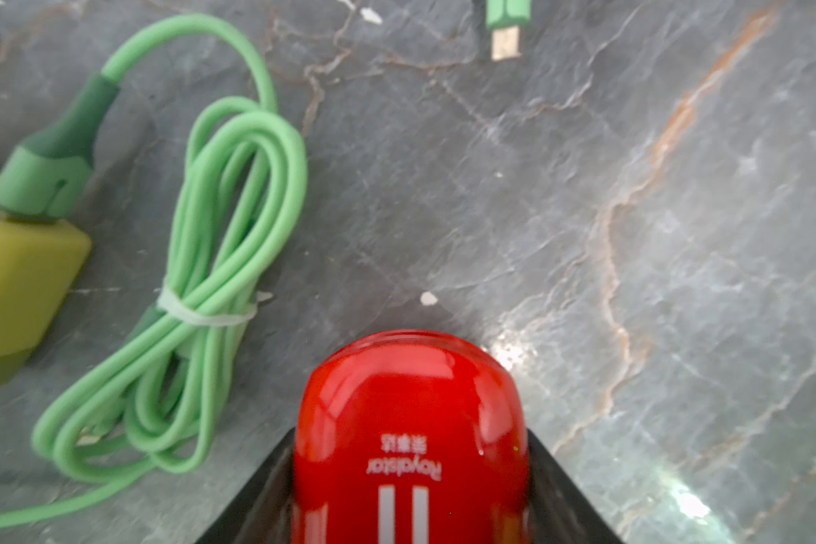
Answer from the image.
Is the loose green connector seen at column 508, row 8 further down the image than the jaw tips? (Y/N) N
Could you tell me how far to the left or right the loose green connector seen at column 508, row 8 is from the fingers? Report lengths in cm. 2.7 centimeters right
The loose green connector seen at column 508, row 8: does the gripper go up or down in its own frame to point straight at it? up
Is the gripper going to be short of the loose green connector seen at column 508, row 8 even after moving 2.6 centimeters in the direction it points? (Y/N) Y
